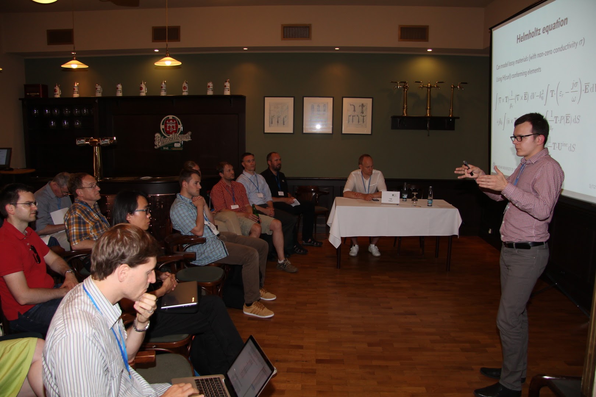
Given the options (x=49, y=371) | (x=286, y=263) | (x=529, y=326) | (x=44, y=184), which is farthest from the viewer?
(x=44, y=184)

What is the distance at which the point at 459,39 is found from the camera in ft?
21.6

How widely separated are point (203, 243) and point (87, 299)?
7.28ft

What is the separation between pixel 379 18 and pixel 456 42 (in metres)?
1.30

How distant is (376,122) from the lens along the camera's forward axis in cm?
711

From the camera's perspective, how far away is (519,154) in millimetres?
2451

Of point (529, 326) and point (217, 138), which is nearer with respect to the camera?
point (529, 326)

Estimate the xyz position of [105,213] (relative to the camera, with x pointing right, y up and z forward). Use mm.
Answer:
(-2088, -161, 4422)

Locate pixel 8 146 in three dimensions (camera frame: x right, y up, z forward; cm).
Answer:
(-514, 92, 725)

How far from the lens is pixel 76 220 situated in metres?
3.16

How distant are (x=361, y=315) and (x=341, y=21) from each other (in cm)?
485

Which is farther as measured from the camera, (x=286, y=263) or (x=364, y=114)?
(x=364, y=114)

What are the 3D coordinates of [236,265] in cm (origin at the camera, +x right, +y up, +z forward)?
(-61, -66, 400)

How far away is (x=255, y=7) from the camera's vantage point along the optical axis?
6.58 metres

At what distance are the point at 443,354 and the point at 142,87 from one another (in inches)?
255

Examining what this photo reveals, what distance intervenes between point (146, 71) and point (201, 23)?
55.5 inches

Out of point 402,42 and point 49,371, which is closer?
point 49,371

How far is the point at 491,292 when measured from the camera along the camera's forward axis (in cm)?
433

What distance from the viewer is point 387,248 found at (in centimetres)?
602

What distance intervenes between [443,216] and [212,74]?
4.67 metres

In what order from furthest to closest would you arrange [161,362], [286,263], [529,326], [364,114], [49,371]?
[364,114], [286,263], [529,326], [161,362], [49,371]

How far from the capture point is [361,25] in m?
6.58

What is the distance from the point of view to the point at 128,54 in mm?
7309
